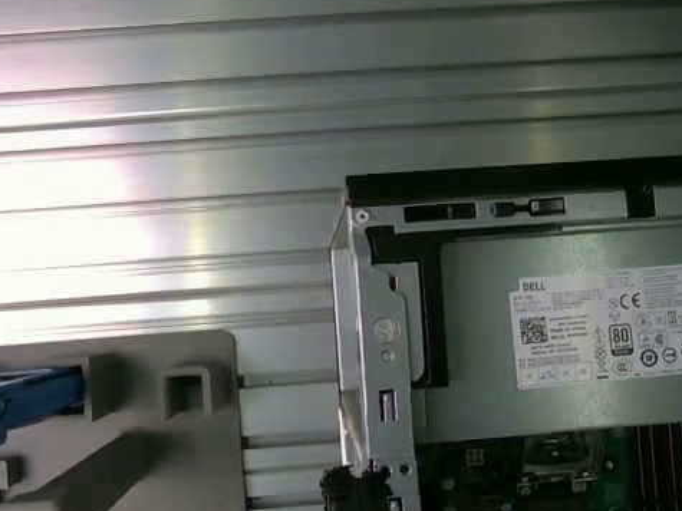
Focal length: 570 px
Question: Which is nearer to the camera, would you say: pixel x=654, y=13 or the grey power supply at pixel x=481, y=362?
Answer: the grey power supply at pixel x=481, y=362

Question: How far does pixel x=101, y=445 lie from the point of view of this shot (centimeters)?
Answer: 35.1 cm

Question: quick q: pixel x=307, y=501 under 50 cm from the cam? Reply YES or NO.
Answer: YES

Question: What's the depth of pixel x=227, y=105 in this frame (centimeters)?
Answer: 38.3 cm

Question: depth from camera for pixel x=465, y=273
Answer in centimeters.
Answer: 21.9 cm

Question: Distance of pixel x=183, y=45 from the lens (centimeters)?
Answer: 38.5 cm

